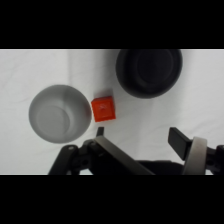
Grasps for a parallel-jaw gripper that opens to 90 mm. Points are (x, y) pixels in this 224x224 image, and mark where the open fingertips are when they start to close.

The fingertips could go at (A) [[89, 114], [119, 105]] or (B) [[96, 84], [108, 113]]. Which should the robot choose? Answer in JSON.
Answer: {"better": "A", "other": "finger_hits_object"}

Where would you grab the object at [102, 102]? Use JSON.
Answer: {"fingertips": [[90, 110], [117, 106]]}

